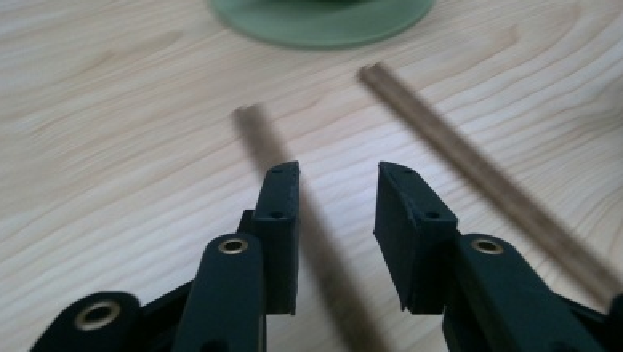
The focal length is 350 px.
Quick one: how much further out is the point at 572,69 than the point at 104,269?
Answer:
Roughly 2.3 inches farther from the camera.
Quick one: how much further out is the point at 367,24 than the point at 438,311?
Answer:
Roughly 5.1 inches farther from the camera.
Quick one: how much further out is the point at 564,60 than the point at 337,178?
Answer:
Roughly 1.6 inches farther from the camera.
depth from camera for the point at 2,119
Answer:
That's 7.0 inches.
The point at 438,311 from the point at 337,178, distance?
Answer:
That's roughly 3.3 inches.
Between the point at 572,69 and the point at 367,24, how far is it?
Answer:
They're about 4.6 inches apart.
